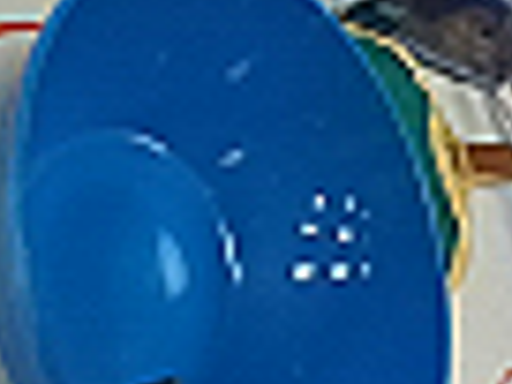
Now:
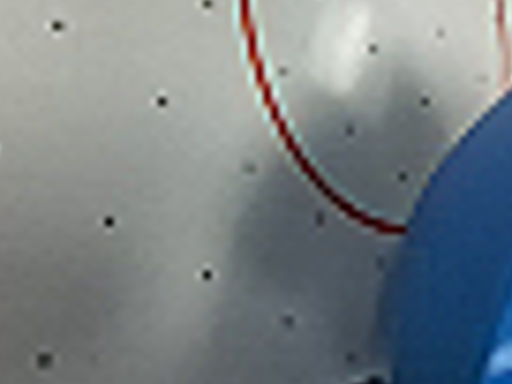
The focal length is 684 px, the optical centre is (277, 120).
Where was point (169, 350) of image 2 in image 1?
out of view
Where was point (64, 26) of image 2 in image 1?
out of view
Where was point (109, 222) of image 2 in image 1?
out of view
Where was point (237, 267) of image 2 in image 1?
out of view
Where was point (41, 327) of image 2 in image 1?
out of view
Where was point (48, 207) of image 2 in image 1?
out of view
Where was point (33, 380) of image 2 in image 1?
out of view
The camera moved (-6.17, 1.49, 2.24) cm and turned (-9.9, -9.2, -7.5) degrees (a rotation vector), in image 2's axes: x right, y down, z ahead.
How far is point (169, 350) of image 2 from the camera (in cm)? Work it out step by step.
Same point in image 1: out of view, so can't triangulate
Estimated depth ~ 13.4 cm
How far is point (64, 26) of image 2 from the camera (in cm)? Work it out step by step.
Same point in image 1: out of view, so can't triangulate
Estimated depth ~ 12.6 cm
